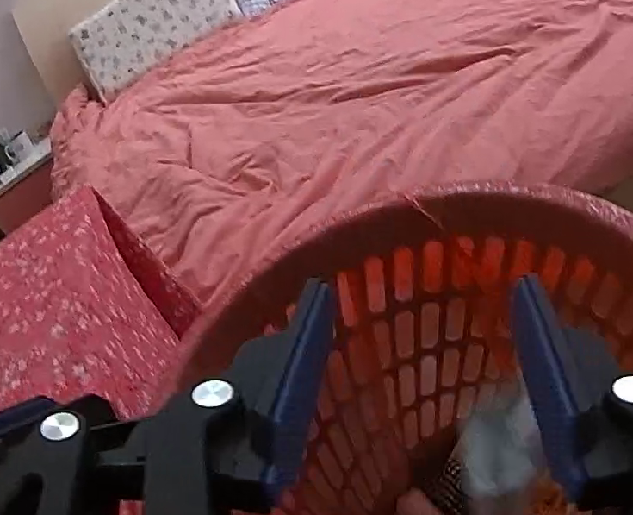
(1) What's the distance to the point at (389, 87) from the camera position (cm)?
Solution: 100.1 centimeters
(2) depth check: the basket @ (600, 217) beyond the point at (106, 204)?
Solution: no
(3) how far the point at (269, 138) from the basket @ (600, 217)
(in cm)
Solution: 88.3 centimeters
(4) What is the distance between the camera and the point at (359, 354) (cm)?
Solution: 34.8 centimeters
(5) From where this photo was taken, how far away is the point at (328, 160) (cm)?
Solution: 86.9 centimeters
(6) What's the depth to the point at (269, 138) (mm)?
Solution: 1041 millimeters
